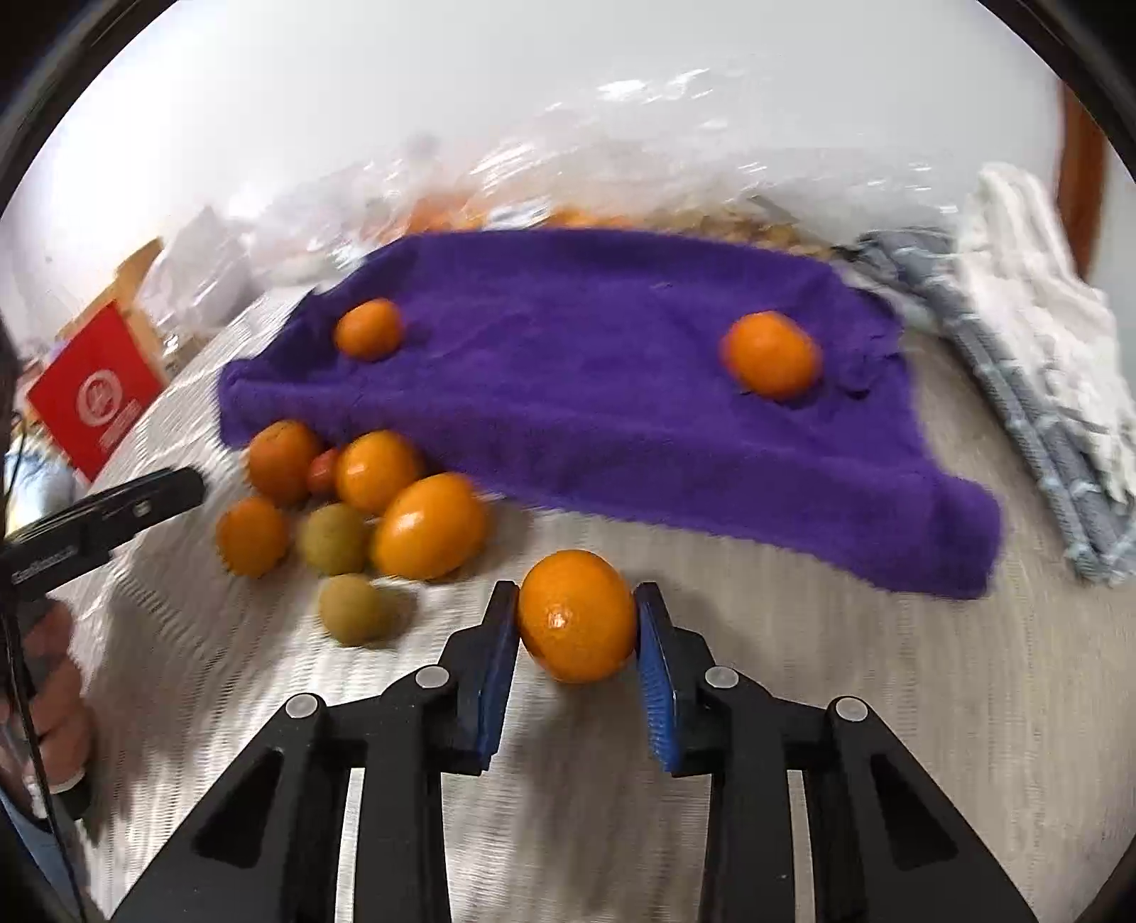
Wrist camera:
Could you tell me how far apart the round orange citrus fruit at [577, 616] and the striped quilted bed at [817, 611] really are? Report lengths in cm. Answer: ~9.0 cm
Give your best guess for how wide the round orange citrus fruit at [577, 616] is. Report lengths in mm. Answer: ~29 mm
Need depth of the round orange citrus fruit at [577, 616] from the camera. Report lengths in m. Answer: ~0.099 m
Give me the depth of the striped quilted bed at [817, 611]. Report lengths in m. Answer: ~0.130 m
